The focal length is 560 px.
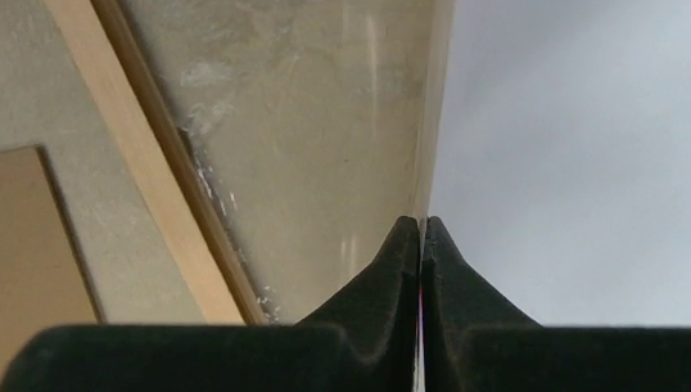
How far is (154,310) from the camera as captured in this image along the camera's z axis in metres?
0.258

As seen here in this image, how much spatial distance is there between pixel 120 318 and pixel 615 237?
229mm

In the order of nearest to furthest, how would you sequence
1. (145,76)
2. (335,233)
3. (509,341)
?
(509,341) < (145,76) < (335,233)

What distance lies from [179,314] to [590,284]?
191mm

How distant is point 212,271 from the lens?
237mm

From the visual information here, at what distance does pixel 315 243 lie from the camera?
9.96 inches

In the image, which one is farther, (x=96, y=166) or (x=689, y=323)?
(x=689, y=323)

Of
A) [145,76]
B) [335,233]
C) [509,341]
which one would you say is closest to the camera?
[509,341]

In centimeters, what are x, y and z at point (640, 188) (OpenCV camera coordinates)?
(14.2, -0.3, 25.2)

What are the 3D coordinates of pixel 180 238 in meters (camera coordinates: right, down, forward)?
(-0.064, 0.017, 0.233)

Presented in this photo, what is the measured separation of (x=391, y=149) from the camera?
0.803ft

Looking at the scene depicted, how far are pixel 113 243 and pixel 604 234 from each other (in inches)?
8.71

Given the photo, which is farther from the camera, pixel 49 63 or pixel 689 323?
pixel 689 323

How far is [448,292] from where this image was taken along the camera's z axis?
9.2 centimetres

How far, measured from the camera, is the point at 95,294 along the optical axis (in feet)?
0.840

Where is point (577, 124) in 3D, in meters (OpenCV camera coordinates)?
(0.107, -0.033, 0.244)

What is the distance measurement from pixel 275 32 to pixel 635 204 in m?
0.184

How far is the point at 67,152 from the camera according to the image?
9.55 inches

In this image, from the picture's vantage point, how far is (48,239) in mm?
248

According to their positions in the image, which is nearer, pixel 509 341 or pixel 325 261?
pixel 509 341

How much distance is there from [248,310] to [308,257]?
3.4cm

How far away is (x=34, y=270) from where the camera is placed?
25.1cm

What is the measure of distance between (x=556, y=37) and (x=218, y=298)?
0.183 m
